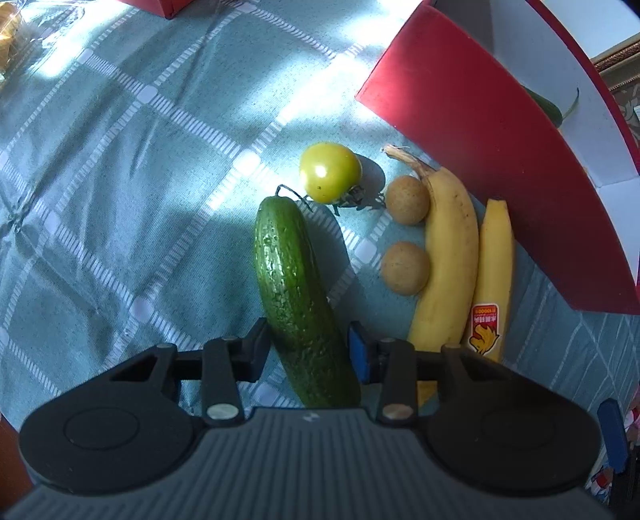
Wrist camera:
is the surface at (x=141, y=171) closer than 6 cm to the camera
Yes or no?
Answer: no
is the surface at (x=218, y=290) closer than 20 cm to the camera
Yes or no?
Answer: yes
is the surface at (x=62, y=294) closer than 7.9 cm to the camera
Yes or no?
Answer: no
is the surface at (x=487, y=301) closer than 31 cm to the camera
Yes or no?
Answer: yes
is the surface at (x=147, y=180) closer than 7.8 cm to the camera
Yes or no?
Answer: no
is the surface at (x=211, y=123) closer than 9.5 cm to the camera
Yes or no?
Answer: no
